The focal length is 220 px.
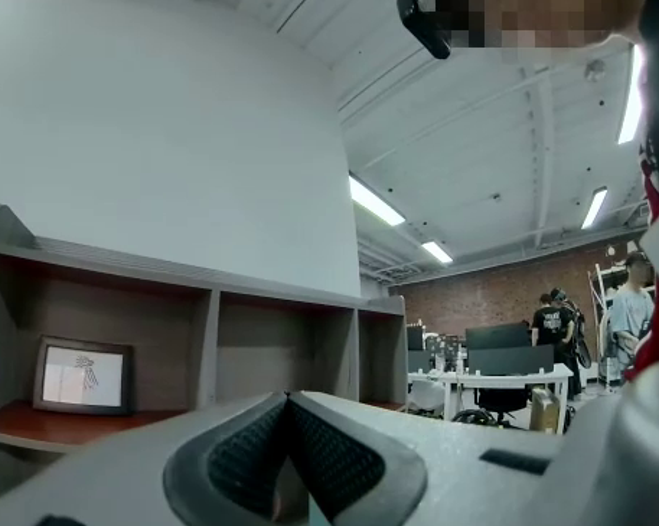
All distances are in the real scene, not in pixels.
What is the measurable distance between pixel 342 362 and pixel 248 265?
0.302 metres

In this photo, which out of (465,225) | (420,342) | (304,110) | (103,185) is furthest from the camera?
(465,225)

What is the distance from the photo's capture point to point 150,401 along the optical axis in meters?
0.235

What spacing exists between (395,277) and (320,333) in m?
4.876

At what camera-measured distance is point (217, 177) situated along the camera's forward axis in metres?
0.454

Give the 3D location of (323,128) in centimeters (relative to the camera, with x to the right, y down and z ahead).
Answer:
(-0.6, -59.4, 90.9)

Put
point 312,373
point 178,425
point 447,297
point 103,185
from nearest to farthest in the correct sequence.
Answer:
point 178,425
point 103,185
point 312,373
point 447,297

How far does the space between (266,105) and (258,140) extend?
202mm

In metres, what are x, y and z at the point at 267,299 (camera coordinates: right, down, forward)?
(-0.102, 0.060, 0.347)

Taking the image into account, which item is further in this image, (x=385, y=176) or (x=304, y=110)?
(x=385, y=176)

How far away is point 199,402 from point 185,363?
113 millimetres

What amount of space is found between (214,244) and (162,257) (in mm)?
111

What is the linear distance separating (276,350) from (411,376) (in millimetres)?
2295

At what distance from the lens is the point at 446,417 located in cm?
189.9

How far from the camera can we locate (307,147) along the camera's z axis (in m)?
0.768

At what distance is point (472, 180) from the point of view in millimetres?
2434

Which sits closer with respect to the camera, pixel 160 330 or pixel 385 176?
pixel 160 330

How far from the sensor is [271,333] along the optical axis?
0.447 m

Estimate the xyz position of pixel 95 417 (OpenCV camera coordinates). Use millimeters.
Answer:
(-318, 214, 147)

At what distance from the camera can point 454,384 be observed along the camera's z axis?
2.116 metres

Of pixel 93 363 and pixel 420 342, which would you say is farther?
pixel 420 342

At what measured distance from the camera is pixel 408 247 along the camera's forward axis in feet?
13.835

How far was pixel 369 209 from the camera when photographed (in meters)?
2.228
